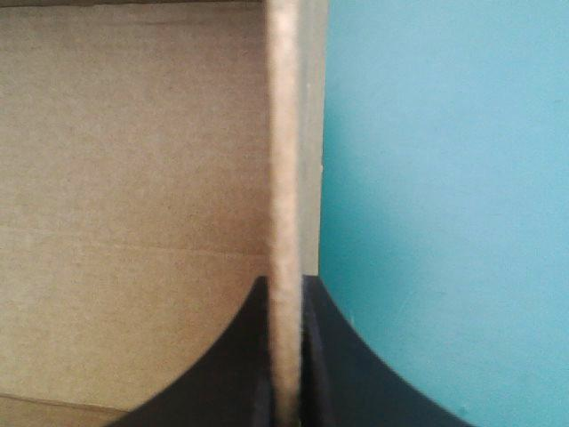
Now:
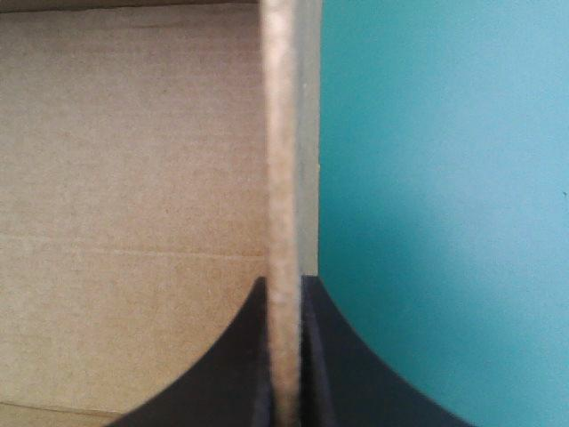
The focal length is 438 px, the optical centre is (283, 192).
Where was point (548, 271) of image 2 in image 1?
[520, 191]
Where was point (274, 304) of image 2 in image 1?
moved
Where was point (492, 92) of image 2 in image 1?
out of view
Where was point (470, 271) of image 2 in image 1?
[433, 190]
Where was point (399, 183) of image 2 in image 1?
[354, 76]
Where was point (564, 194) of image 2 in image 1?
[550, 99]
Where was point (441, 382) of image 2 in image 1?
[389, 316]
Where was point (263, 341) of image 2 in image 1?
on the gripper
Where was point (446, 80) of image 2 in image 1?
out of view
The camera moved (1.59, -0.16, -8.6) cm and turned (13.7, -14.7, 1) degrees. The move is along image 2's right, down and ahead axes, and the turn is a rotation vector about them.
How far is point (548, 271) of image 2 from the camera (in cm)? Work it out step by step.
Same point in image 1: (520, 191)
Lens distortion: small
With the camera's turn undone = (520, 191) rotated by (-13.7, 14.7, -1) degrees = (706, 303)
Parallax in x = 706 - 548 = 158 px
Pixels from centre = 706 - 283 = 423 px
Depth = (focal length * move right - pixels from centre * move ahead) / parallax = (438 * 1.59 - 423 * (-8.6)) / 158 = (696.42 - (-3637.8)) / 158 = 4334.22 / 158 = 27.4 cm
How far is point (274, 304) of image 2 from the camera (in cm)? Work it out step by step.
Same point in image 1: it moved, so can't triangulate
Depth ~ 8.3 cm
